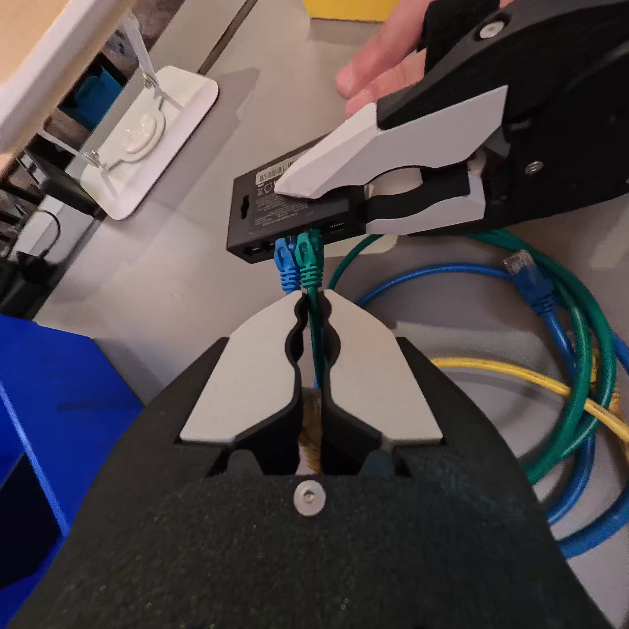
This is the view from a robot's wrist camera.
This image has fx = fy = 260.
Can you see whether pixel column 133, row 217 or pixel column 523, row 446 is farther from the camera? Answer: pixel column 133, row 217
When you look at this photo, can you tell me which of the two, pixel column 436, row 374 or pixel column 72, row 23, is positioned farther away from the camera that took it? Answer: pixel column 72, row 23
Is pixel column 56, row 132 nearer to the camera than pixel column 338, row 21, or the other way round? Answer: pixel column 338, row 21
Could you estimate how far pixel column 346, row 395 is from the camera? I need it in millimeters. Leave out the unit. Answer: 73
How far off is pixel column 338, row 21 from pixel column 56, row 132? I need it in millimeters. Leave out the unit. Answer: 2863
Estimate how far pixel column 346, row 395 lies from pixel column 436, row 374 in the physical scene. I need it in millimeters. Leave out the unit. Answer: 29
